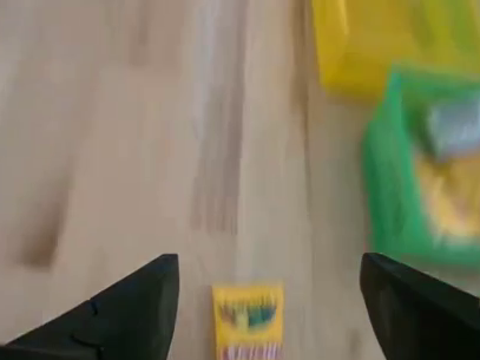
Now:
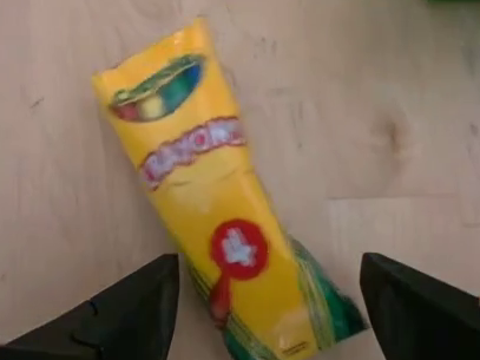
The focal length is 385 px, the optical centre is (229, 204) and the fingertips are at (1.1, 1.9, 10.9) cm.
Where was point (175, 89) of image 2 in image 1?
[256, 314]
